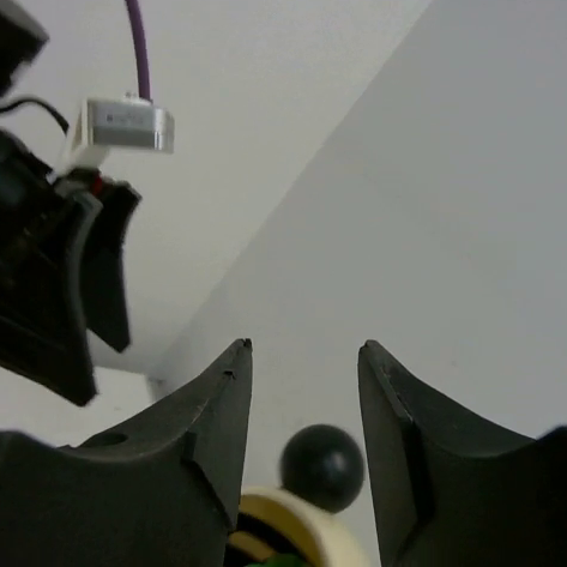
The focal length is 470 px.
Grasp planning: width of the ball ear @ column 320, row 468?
about 3 inches
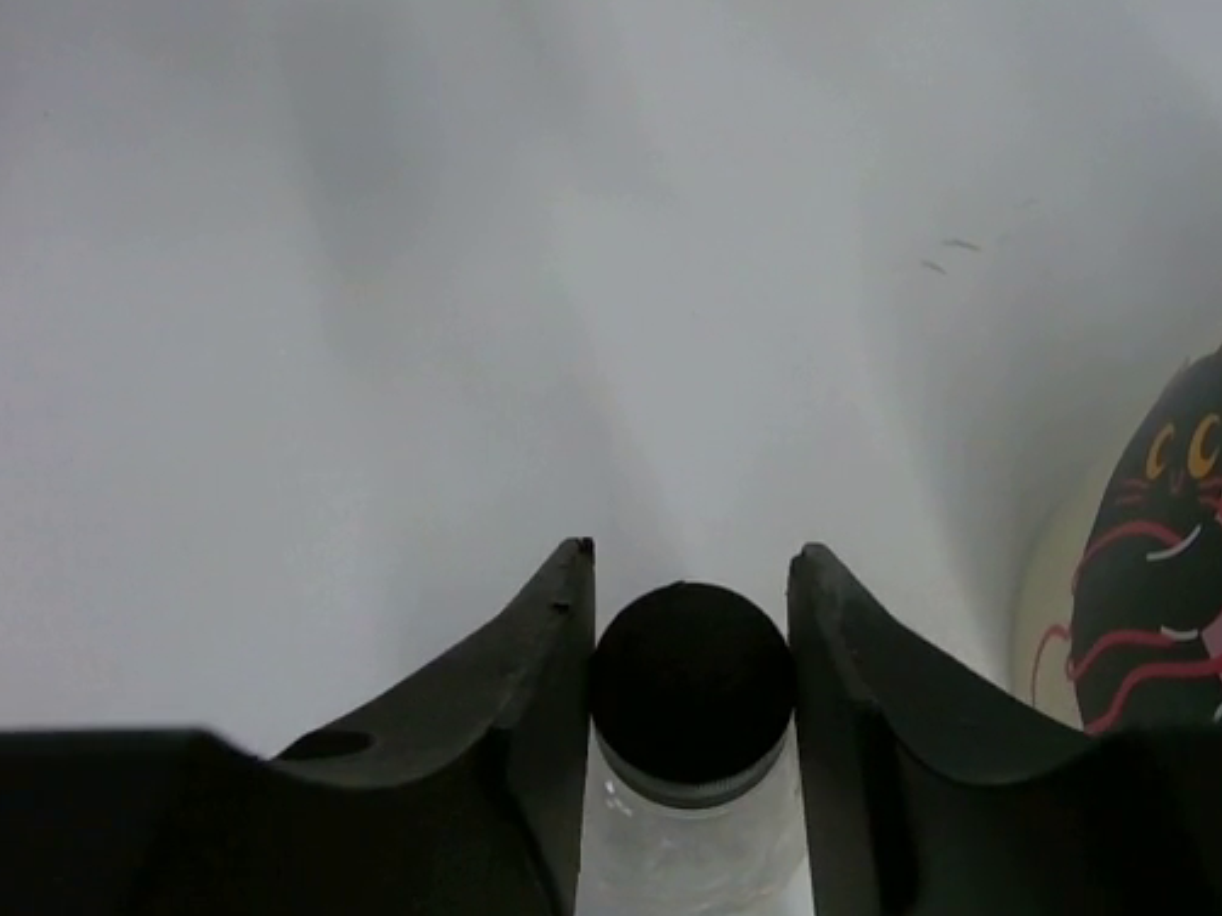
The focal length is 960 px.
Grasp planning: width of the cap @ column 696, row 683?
about 1 inch
